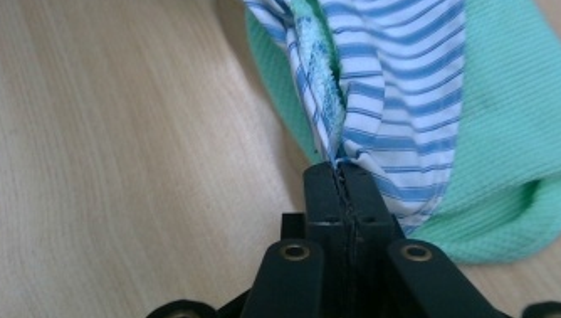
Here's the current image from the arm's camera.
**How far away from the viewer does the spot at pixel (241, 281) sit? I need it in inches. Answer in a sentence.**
The spot at pixel (241, 281) has a depth from the camera of 4.8in.

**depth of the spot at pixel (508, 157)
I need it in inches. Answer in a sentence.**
In this image, the depth of the spot at pixel (508, 157) is roughly 5.1in.

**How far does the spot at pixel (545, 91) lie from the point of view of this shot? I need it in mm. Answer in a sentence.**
Measured from the camera, the spot at pixel (545, 91) is 139mm away.

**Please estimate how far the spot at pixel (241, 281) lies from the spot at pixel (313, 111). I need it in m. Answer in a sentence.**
The Euclidean distance from the spot at pixel (241, 281) to the spot at pixel (313, 111) measures 0.063m.

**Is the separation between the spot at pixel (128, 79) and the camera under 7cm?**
no

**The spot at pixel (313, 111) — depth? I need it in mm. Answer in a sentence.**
The distance between the lens and the spot at pixel (313, 111) is 97mm.

